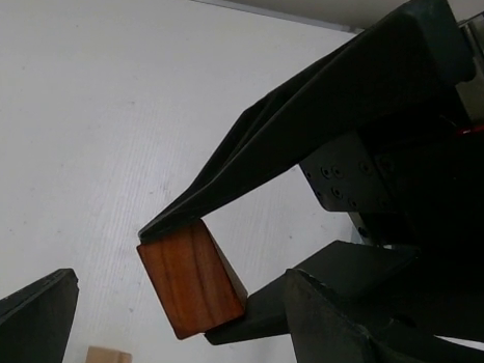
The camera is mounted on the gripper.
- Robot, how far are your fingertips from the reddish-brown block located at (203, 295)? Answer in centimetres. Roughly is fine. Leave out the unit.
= 2
